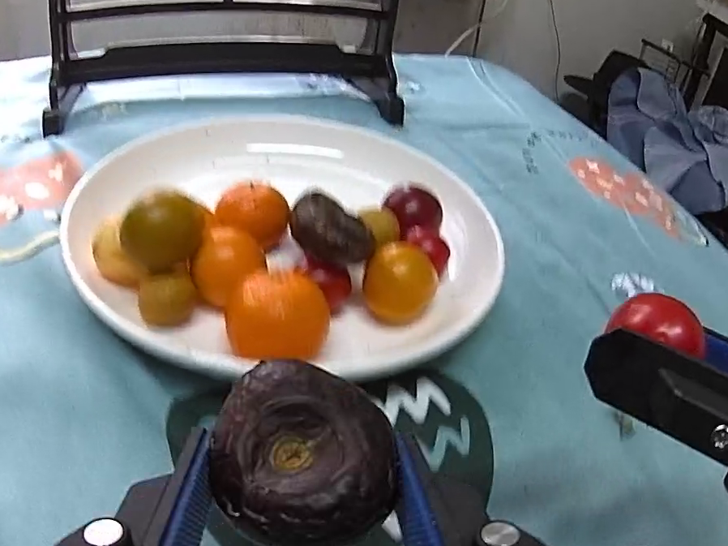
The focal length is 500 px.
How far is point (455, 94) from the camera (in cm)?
56.2
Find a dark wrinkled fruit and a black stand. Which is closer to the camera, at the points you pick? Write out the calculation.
Dark wrinkled fruit: at (301, 447), depth ≈ 10.6 cm
Black stand: at (370, 66), depth ≈ 50.5 cm
Depths: 10.6 < 50.5
Closer: dark wrinkled fruit
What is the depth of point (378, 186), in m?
0.35
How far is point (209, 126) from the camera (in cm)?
36.0
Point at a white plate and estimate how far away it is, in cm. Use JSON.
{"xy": [289, 154], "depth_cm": 37.2}
